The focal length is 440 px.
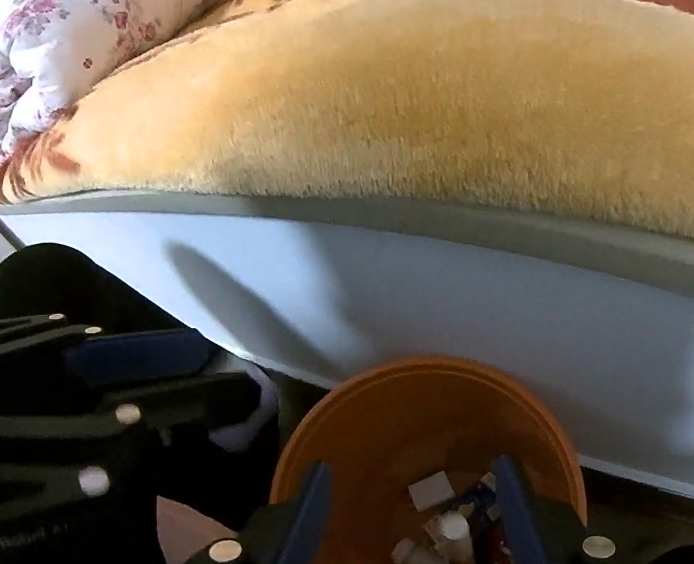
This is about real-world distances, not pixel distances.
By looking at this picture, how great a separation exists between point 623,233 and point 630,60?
0.064 m

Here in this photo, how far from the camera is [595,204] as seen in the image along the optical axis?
0.127 meters

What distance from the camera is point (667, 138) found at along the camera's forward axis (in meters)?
0.102

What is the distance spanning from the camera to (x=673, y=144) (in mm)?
101

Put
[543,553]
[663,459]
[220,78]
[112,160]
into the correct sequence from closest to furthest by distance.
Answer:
[543,553]
[220,78]
[112,160]
[663,459]

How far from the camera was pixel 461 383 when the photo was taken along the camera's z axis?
0.335 meters

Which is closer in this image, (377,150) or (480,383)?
(377,150)

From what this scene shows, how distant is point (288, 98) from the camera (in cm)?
17.9

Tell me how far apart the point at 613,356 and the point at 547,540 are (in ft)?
0.680

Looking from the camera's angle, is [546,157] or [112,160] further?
[112,160]

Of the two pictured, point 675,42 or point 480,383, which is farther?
point 480,383

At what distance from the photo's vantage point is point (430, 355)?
336mm

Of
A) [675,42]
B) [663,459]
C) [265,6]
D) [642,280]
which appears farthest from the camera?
[265,6]

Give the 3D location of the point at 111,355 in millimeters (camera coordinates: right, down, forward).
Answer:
(-89, 23, 144)

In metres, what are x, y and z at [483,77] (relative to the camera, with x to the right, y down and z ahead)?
(0.043, -0.072, 0.133)

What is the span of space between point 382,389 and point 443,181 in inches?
9.22

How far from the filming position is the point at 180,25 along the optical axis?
18.36 inches

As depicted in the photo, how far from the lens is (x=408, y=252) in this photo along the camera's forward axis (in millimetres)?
257

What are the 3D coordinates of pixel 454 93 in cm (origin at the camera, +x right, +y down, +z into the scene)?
(3.4, -6.7, 13.9)

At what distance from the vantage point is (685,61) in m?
0.099

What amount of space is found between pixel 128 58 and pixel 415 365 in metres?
0.439

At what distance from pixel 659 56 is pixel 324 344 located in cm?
39.6

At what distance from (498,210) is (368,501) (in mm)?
408
